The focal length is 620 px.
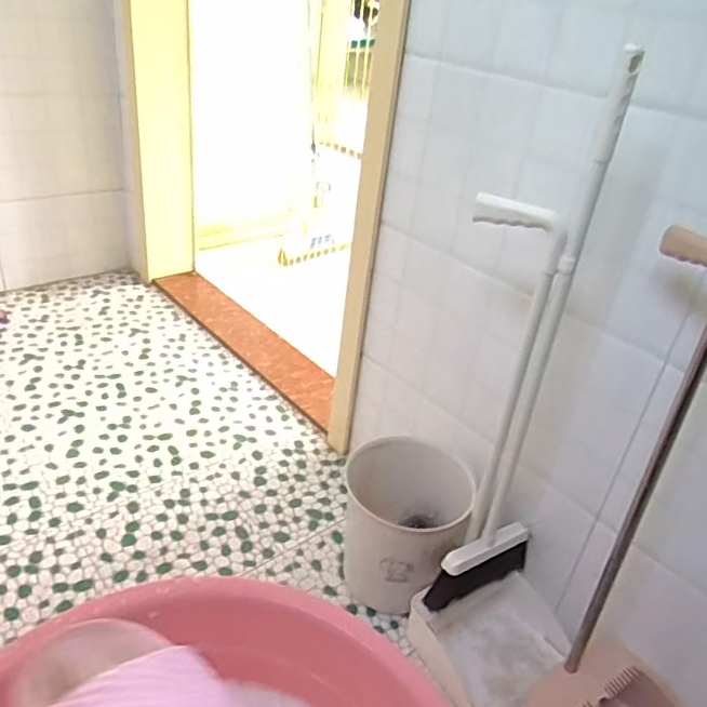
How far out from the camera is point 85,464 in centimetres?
132.7

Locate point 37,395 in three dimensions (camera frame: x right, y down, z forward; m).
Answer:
(-0.772, 0.102, 1.504)

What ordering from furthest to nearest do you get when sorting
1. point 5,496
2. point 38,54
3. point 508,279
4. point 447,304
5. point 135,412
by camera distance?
point 38,54 → point 135,412 → point 5,496 → point 447,304 → point 508,279

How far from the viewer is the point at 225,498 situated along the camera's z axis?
1.292 metres

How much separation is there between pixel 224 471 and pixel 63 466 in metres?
0.339

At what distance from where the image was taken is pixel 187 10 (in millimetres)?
1737

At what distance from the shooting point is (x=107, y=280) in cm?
204.8

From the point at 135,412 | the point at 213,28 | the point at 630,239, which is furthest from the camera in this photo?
the point at 213,28

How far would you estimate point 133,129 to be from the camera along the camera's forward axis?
1861 millimetres

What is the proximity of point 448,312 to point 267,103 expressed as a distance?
133.4 cm

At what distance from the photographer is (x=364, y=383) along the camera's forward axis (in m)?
1.328

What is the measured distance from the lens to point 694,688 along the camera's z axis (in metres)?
0.944

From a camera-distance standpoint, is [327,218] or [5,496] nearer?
[5,496]

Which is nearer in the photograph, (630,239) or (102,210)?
(630,239)

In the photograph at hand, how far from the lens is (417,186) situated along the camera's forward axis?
107.6 centimetres

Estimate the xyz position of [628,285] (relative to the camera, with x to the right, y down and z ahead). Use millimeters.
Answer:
(373, -92, 835)

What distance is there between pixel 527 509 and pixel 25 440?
1.070 metres

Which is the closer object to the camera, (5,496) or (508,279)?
(508,279)

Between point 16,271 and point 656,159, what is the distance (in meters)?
1.824

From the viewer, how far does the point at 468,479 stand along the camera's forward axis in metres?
1.092

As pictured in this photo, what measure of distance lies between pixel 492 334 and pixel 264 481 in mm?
618

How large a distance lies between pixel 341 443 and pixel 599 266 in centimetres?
76.6

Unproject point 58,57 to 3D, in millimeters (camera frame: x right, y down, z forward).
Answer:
(-823, -826, 1722)
